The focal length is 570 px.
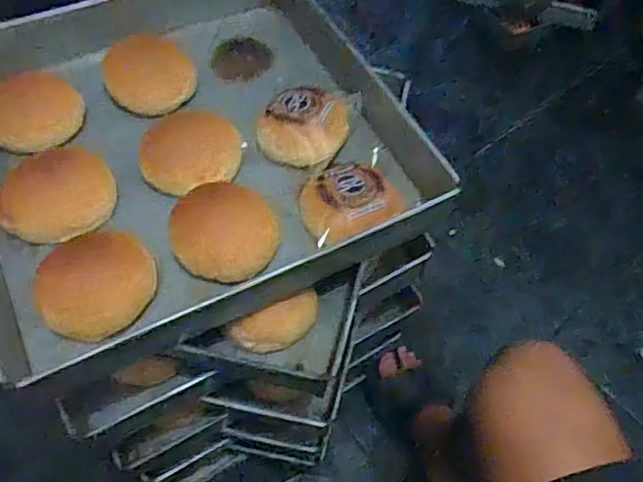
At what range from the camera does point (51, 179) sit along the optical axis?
554mm

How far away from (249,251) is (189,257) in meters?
0.052

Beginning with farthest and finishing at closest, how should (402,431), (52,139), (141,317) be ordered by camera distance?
(402,431) → (52,139) → (141,317)

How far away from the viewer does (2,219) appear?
53.9 cm

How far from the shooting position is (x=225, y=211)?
534mm

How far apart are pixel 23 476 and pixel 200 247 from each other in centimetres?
59.2

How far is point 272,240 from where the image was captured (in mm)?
534

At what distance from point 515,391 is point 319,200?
242mm

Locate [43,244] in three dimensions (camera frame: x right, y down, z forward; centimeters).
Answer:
(-25.9, 0.3, 54.7)

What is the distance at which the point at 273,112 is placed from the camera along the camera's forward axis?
590mm

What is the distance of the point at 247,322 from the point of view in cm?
54.7

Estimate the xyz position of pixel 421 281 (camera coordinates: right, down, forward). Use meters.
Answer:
(0.202, 0.082, 1.143)

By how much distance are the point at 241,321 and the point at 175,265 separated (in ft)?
0.265

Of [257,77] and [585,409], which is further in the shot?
[257,77]

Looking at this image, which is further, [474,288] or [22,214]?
[474,288]

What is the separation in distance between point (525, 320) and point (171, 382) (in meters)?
0.786

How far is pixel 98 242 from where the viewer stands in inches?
20.39

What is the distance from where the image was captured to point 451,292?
1155 mm

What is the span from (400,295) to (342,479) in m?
0.335

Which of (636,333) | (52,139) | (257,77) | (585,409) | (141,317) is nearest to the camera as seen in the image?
(585,409)

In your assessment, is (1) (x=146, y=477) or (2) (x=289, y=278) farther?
(1) (x=146, y=477)

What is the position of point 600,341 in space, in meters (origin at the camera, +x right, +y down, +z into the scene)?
(0.545, 0.196, 1.083)

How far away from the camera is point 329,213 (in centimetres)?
52.5
